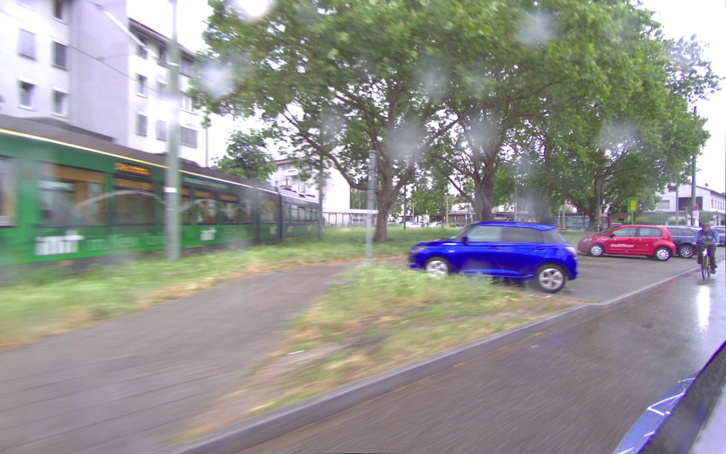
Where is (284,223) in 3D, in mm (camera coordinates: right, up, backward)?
(-4324, -69, -21945)

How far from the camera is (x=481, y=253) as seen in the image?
860 cm

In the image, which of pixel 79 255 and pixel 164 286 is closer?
pixel 164 286

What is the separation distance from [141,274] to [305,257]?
5088mm

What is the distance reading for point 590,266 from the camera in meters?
12.7

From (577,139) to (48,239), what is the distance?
27173 mm

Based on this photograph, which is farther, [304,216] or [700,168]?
[700,168]

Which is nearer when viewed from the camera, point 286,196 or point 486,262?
point 486,262

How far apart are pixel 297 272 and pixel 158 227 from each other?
4.59 meters

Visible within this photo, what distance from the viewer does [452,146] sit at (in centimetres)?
3228

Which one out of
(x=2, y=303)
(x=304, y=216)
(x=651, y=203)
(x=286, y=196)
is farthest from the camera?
(x=651, y=203)

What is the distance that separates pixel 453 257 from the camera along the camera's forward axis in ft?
28.7

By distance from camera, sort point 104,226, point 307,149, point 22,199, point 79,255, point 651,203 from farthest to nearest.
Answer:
point 651,203, point 307,149, point 104,226, point 79,255, point 22,199

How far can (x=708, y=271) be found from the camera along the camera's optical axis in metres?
11.1

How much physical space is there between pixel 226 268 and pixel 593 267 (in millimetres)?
11395

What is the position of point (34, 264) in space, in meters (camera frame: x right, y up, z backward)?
(-6.18, -0.77, -7.17)

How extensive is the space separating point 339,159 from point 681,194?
244ft

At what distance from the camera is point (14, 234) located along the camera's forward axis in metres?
6.92

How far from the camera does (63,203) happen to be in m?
7.77

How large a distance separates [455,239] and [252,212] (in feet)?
37.2

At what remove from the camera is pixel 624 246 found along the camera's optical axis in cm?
1649

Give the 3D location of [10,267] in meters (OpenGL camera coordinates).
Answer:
(-6.34, -0.79, -6.84)

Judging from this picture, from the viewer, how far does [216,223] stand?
14138 millimetres
